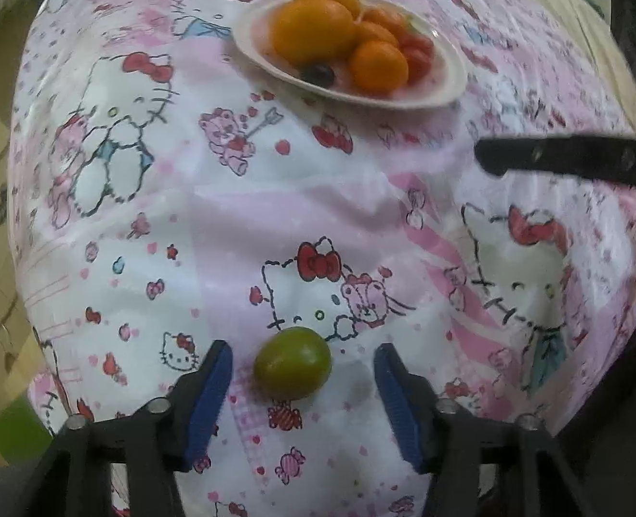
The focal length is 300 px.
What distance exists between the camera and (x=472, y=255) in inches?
6.59

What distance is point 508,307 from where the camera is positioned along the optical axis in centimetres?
14.6

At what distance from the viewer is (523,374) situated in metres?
0.129

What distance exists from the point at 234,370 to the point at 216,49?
0.215m

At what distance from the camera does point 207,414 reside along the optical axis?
0.253ft

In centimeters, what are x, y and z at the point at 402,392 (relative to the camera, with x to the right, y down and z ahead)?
(2.7, 4.1, 8.3)

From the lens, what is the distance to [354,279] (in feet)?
0.498

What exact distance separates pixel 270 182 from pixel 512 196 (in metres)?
0.178

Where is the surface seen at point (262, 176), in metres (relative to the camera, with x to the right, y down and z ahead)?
(-0.029, -0.044, 0.154)

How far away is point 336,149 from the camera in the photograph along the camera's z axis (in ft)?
0.570

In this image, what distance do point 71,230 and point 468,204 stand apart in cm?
24.2

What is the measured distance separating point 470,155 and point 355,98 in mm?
100

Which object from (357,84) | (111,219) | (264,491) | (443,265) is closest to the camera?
(264,491)

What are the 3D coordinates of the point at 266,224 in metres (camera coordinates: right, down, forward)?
(-0.025, -0.017, 0.146)

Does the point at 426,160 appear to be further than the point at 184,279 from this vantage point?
Yes

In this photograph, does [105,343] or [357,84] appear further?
[357,84]

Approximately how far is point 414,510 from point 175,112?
0.260 metres

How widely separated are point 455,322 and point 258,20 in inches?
10.69

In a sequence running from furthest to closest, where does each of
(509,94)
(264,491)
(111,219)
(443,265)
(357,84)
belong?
(509,94) > (357,84) > (443,265) > (111,219) > (264,491)

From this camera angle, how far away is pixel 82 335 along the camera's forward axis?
104mm

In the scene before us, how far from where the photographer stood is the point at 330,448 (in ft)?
0.370

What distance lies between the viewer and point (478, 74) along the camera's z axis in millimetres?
226
